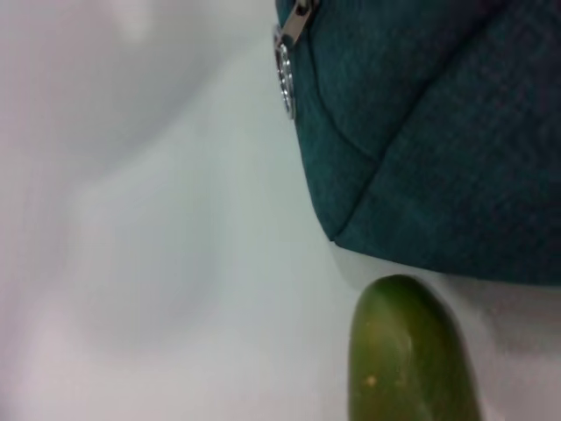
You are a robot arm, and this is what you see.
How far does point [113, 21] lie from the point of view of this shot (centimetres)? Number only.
26.1
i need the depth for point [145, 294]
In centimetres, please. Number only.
22.6
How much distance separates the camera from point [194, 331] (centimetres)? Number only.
22.2
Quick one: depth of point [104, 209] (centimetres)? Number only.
23.6
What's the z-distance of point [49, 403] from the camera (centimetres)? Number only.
21.4
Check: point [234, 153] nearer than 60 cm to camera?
Yes.
